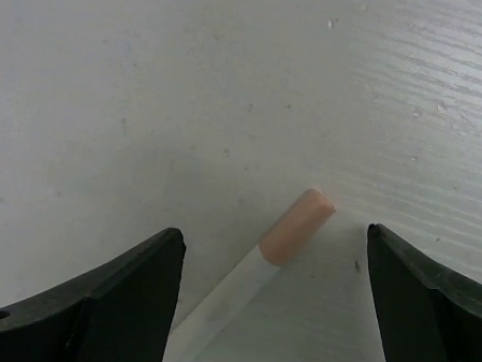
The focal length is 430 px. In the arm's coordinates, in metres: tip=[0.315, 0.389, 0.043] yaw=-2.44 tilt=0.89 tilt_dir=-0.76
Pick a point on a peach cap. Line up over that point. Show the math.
Peach cap: pixel (292, 230)
Going straight down, the gripper lands at: (280, 231)
Offset right in the picture ≈ 0.004 m
Offset up in the picture ≈ 0.000 m
Picture right, in the arm's axes = (cos(yaw), sin(yaw)) = (cos(-2.44), sin(-2.44)) = (-0.764, -0.645)
Picture up, in the arm's axes = (-sin(yaw), cos(yaw)) = (0.645, -0.764)
Move = offset right × picture right + offset up × picture up = 0.004 × (-0.764, -0.645) + 0.000 × (0.645, -0.764) = (-0.003, -0.003) m
New position = tip + move = (0.315, 0.389) + (-0.003, -0.003) = (0.312, 0.386) m
Distance to move = √((-0.003)² + (-0.003)²) = 0.004 m
Lined up before moving (within 0.02 m)? 0.004 < 0.02, so yes
